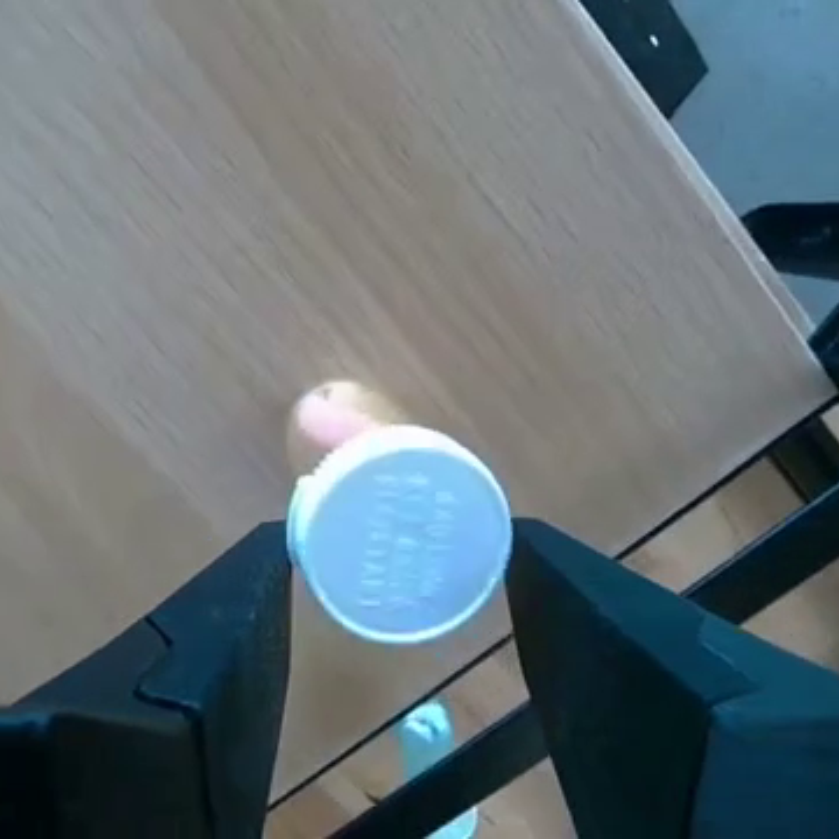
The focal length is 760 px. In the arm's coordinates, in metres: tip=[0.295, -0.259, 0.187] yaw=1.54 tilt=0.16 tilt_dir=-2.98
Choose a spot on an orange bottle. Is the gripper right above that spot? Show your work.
Orange bottle: pixel (392, 534)
Where the gripper would land: (413, 550)
Error right in the image ≈ -0.004 m
Error up in the image ≈ 0.007 m
Image right, in the arm's axes = (cos(yaw), sin(yaw)) = (cos(1.54), sin(1.54)) = (0.031, 1.000)
Image up, in the arm's axes = (-sin(yaw), cos(yaw)) = (-1.000, 0.031)
Move = error right × image right + error up × image up = -0.004 × (0.031, 1.000) + 0.007 × (-1.000, 0.031) = (-0.007, -0.004) m
Goal = tip + move = (0.295, -0.259) + (-0.007, -0.004) = (0.288, -0.263) m
Length of the move = √((-0.007)² + (-0.004)²) = 0.008 m
Lined up (within 0.02 m)? 0.008 < 0.02, so yes
